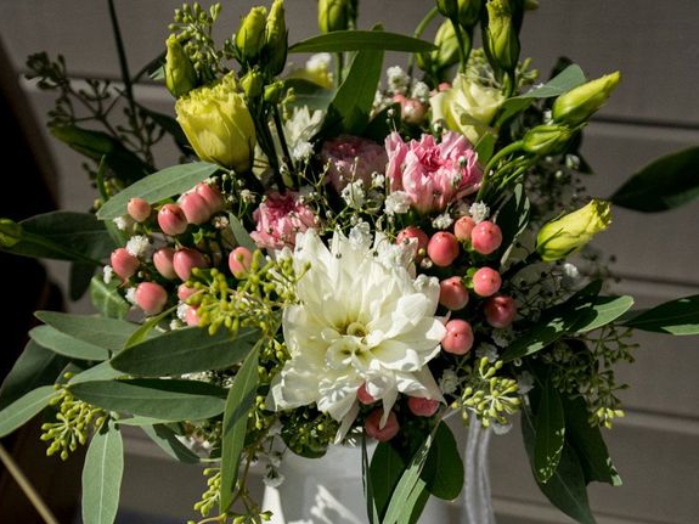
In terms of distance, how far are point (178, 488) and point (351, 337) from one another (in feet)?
2.69

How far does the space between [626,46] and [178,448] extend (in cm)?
53

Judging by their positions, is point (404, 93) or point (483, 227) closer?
point (483, 227)

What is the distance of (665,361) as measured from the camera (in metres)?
0.91

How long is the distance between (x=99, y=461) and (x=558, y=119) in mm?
370

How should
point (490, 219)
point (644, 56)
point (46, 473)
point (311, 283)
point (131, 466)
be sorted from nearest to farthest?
point (311, 283)
point (490, 219)
point (644, 56)
point (46, 473)
point (131, 466)

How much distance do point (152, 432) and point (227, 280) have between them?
12 cm

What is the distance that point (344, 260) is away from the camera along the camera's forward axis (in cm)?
45

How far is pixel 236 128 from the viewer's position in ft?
1.56

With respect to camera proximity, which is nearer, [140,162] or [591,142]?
[140,162]

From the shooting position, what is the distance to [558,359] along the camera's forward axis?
1.65 feet

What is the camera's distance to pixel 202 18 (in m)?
0.51

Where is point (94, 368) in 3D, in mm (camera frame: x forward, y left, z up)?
(524, 166, -70)

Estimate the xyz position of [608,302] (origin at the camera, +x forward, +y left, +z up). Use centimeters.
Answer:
(48, -16, -2)

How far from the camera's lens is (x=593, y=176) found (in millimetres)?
826

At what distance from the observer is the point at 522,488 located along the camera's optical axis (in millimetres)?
1060

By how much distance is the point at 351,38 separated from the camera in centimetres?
52

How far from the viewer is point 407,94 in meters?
0.63

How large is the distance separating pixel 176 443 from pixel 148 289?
114 mm

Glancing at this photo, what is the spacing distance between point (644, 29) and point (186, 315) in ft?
1.67

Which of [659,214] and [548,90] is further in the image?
[659,214]

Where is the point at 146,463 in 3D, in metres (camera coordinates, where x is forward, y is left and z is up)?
(1.16, 0.29, -0.29)

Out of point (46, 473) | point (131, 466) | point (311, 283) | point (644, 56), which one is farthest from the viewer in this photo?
point (131, 466)
